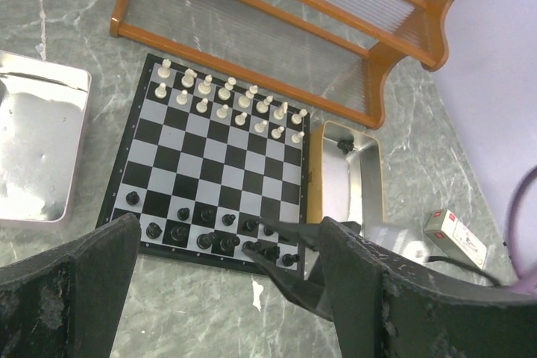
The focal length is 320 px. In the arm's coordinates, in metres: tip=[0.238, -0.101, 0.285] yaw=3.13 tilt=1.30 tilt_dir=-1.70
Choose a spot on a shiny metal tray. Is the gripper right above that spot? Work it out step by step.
Shiny metal tray: at (5, 171)
Spot straight below the gripper: (143, 273)
Gap right in the image ≈ -0.167 m
Gap up in the image ≈ 0.103 m
Image right, in the arm's axes = (cos(yaw), sin(yaw)) = (cos(3.13), sin(3.13)) = (-1.000, 0.012)
Image up, in the arm's axes = (-sin(yaw), cos(yaw)) = (-0.012, -1.000)
Move = gap right × image right + gap up × image up = -0.167 × (-1.000, 0.012) + 0.103 × (-0.012, -1.000) = (0.166, -0.105) m
Goal = tip + move = (0.238, -0.101) + (0.166, -0.105) = (0.404, -0.206) m
Distance to move = √(0.166² + (-0.105)²) = 0.196 m
Lined up (within 0.02 m)? 0.196 ≥ 0.02, so no
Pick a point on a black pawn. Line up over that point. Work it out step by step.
Black pawn: at (133, 198)
Spot straight below the gripper: (143, 273)
Gap right in the image ≈ -0.026 m
Gap up in the image ≈ 0.085 m
Image right, in the arm's axes = (cos(yaw), sin(yaw)) = (cos(3.13), sin(3.13)) = (-1.000, 0.012)
Image up, in the arm's axes = (-sin(yaw), cos(yaw)) = (-0.012, -1.000)
Move = gap right × image right + gap up × image up = -0.026 × (-1.000, 0.012) + 0.085 × (-0.012, -1.000) = (0.025, -0.085) m
Goal = tip + move = (0.238, -0.101) + (0.025, -0.085) = (0.263, -0.186) m
Distance to move = √(0.025² + (-0.085)²) = 0.089 m
Lined up before the move (within 0.02 m)? 0.089 ≥ 0.02, so no
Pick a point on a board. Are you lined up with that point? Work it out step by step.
Board: at (196, 162)
Spot straight below the gripper: (143, 273)
Gap right in the image ≈ 0.050 m
Gap up in the image ≈ 0.150 m
Image right, in the arm's axes = (cos(yaw), sin(yaw)) = (cos(3.13), sin(3.13)) = (-1.000, 0.012)
Image up, in the arm's axes = (-sin(yaw), cos(yaw)) = (-0.012, -1.000)
Move = gap right × image right + gap up × image up = 0.050 × (-1.000, 0.012) + 0.150 × (-0.012, -1.000) = (-0.052, -0.149) m
Goal = tip + move = (0.238, -0.101) + (-0.052, -0.149) = (0.186, -0.250) m
Distance to move = √((-0.052)² + (-0.149)²) = 0.158 m
Lined up (within 0.02 m)? 0.158 ≥ 0.02, so no
